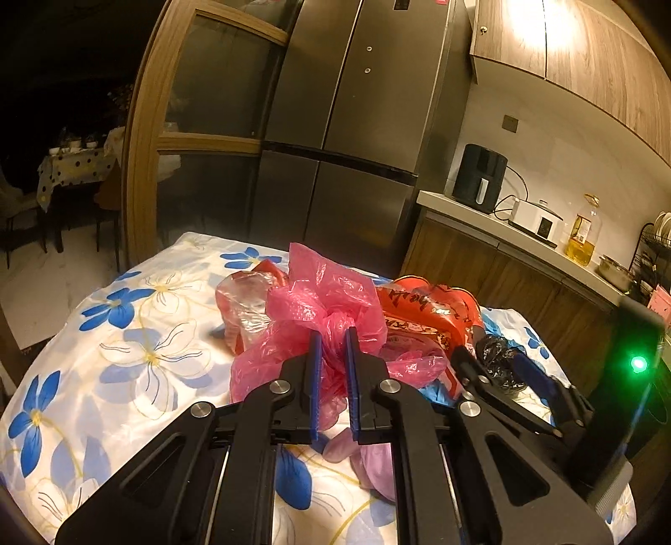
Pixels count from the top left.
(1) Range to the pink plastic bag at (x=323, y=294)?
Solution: The pink plastic bag at (x=323, y=294) sits about 129 mm away.
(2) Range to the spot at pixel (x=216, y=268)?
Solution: The spot at pixel (x=216, y=268) sits about 353 mm away.
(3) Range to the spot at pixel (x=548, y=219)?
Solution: The spot at pixel (x=548, y=219) sits about 804 mm away.
